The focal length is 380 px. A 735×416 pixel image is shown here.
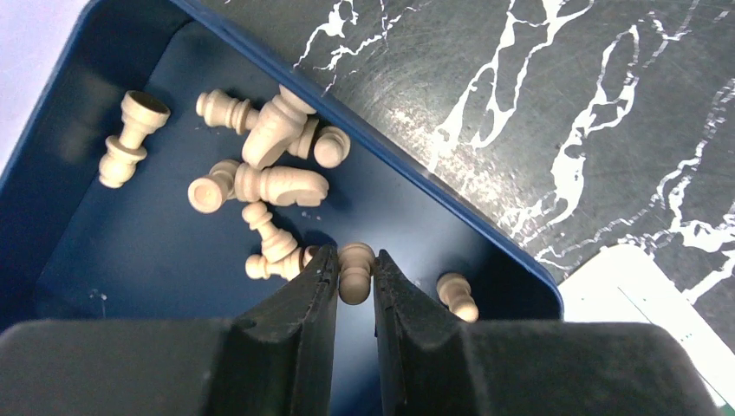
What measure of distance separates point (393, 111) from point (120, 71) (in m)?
0.106

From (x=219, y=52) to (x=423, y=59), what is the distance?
0.280 ft

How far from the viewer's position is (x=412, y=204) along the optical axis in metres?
0.176

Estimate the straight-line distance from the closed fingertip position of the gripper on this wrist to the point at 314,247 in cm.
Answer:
3.6

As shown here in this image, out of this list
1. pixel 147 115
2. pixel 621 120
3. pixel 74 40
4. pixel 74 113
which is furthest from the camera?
pixel 621 120

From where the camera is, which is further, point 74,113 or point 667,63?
point 667,63

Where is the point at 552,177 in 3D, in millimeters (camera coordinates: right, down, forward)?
(90, -16, 176)

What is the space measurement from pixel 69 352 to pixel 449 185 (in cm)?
16.0

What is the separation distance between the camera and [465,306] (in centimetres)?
16.4

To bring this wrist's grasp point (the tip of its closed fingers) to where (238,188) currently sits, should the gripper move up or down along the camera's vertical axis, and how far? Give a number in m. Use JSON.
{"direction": "up", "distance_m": 0.027}

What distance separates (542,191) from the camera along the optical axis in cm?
17.8

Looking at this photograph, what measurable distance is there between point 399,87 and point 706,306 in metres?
0.202

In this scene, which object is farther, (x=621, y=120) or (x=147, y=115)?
(x=621, y=120)

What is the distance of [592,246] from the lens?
187 millimetres

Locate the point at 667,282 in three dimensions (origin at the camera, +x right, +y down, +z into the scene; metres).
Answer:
(0.160, 0.037, 0.193)

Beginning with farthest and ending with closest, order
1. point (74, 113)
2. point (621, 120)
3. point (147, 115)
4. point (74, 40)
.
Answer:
point (621, 120) → point (147, 115) → point (74, 113) → point (74, 40)

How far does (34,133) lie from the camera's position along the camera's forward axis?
4.35 inches

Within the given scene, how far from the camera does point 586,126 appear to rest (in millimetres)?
169

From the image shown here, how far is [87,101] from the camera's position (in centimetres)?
12.6

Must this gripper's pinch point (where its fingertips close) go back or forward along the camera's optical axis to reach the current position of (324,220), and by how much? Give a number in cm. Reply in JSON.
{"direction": "forward", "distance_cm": 2.8}

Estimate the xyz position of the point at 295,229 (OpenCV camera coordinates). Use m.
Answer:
(-0.031, 0.008, 0.179)

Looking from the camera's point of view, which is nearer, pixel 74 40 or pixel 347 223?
pixel 74 40

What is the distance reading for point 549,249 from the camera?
0.612 feet

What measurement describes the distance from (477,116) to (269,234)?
10.6cm

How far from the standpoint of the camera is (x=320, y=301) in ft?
0.297

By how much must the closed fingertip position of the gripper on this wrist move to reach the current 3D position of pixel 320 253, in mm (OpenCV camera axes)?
(-12, -3, -15)

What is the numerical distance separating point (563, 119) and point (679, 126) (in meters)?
0.054
